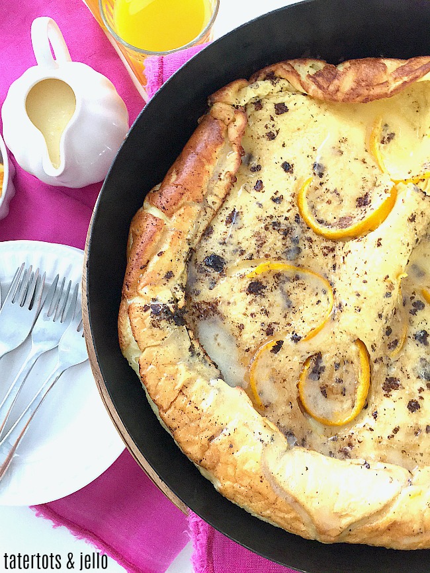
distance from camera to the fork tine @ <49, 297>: 59.6 centimeters
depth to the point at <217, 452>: 50.3 centimeters
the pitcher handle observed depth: 56.0 centimeters
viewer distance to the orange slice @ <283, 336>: 52.5 centimeters
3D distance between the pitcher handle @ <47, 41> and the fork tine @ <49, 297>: 17.2 centimeters
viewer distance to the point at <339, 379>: 52.5 centimeters
